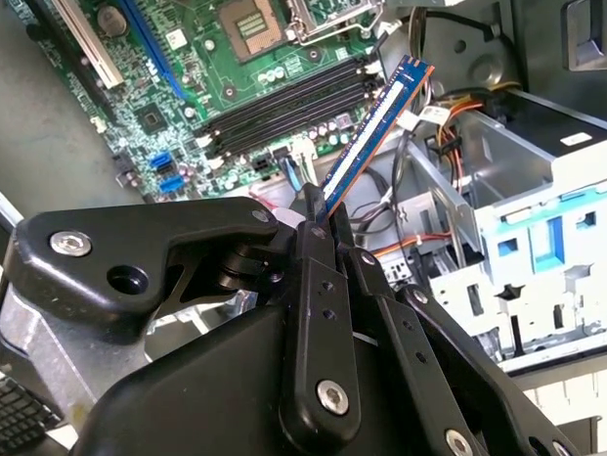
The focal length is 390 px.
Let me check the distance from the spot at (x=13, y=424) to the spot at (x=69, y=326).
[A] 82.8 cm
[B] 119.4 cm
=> [A] 82.8 cm
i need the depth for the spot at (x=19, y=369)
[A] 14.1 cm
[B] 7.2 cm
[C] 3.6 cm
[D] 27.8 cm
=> [B] 7.2 cm
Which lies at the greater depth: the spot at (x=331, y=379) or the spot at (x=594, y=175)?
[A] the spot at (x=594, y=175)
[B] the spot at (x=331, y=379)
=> [A] the spot at (x=594, y=175)
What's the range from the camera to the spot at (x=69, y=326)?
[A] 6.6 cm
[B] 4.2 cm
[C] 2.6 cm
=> [A] 6.6 cm
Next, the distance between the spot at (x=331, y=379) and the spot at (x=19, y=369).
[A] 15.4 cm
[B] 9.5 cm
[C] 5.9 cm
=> [C] 5.9 cm
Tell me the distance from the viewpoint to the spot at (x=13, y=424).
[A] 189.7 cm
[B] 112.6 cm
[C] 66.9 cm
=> [C] 66.9 cm
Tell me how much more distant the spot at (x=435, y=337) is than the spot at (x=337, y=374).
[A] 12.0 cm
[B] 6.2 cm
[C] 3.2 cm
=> [C] 3.2 cm
